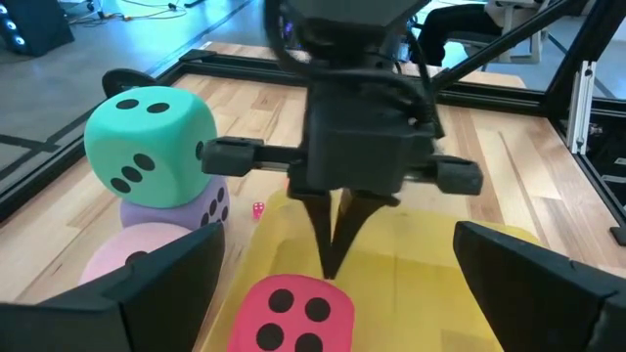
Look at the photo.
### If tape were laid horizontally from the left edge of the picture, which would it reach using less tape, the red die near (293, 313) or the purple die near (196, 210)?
the purple die

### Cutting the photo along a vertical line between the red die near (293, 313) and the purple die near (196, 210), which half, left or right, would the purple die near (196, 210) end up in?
left

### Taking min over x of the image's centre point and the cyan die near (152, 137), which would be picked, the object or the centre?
the object

